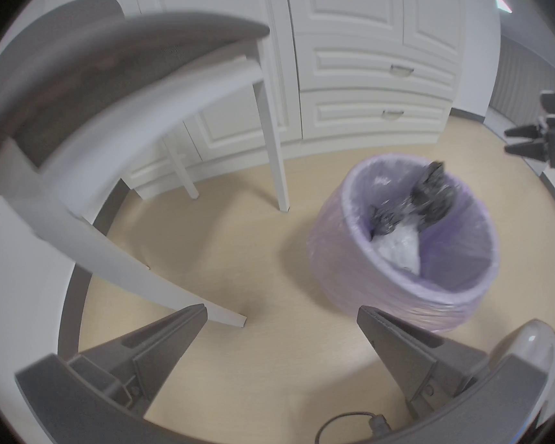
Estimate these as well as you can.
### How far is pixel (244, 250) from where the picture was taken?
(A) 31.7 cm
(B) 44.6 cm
B

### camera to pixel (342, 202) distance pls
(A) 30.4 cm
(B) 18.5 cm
B

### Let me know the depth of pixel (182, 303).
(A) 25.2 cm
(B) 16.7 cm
B

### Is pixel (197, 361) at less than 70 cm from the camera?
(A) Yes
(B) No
A

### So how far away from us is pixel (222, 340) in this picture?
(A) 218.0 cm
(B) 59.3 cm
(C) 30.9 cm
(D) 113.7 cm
C

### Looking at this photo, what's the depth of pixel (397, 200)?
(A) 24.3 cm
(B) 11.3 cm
A

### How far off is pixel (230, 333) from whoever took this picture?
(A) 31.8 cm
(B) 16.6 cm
A

